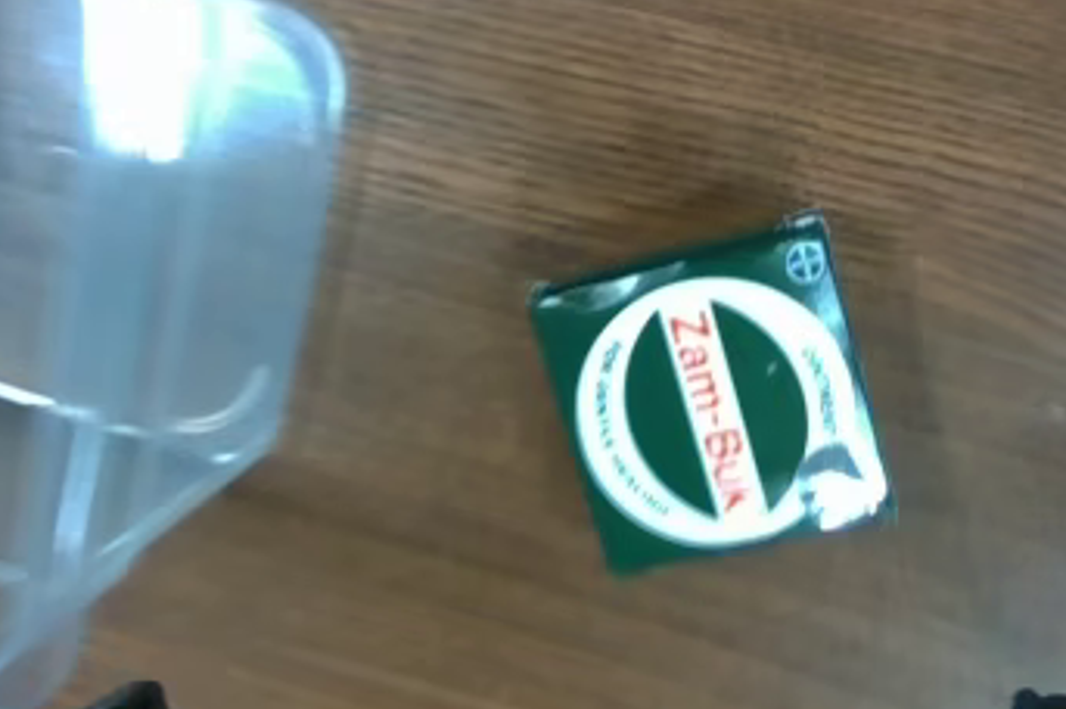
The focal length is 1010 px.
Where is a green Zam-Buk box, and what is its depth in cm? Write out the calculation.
Pixel: (697, 340)
Opposite edges: (674, 253), (754, 541)
Size in the image = sqrt((754 - 674)**2 + (541 - 253)**2) = 299 px
Actual size ~ 6.1 cm
Depth = focal length * actual size / size in the image = 1010 * 6.1 / 299 = 20.6 cm
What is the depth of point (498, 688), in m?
0.251
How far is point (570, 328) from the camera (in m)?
0.201
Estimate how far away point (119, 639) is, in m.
0.262
